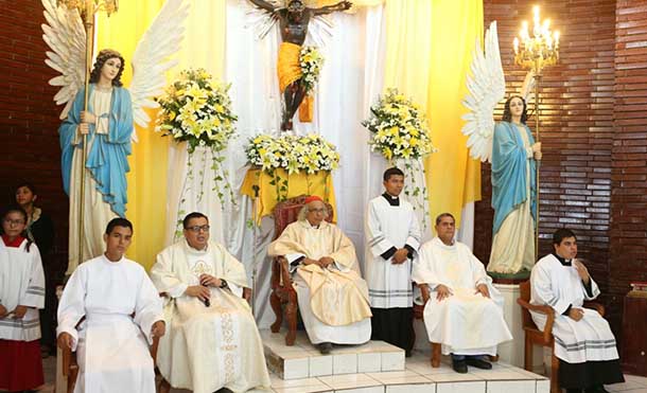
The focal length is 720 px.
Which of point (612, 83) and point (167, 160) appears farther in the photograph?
point (612, 83)

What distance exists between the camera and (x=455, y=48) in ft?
27.8

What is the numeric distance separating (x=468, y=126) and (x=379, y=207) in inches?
54.4

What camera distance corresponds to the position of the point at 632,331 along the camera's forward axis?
7461 millimetres

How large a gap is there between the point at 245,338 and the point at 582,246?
4.90 meters

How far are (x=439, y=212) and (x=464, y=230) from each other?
15.3 inches

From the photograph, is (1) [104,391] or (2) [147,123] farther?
(2) [147,123]

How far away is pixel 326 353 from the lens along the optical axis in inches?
247

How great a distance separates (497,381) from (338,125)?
3.62m

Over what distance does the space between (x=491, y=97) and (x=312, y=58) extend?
6.52 feet

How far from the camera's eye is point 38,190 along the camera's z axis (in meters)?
8.31

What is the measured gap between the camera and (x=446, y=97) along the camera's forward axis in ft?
27.5

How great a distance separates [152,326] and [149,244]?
6.78 feet

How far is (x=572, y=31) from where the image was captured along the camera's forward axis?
29.3 feet

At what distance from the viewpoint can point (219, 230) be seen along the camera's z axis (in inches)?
283

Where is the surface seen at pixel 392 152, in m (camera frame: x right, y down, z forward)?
(0.73, -0.47, 7.58)

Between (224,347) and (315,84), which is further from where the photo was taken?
(315,84)

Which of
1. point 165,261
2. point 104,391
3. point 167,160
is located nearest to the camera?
point 104,391

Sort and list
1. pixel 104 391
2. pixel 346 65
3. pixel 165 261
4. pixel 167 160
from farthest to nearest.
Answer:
1. pixel 346 65
2. pixel 167 160
3. pixel 165 261
4. pixel 104 391

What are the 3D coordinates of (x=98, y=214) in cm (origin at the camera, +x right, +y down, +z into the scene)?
(-192, 15, 617)

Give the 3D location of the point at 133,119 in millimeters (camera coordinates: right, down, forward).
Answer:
(-1671, -680, 6344)

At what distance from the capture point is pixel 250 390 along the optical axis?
18.6 feet

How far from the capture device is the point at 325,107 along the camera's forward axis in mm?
8547
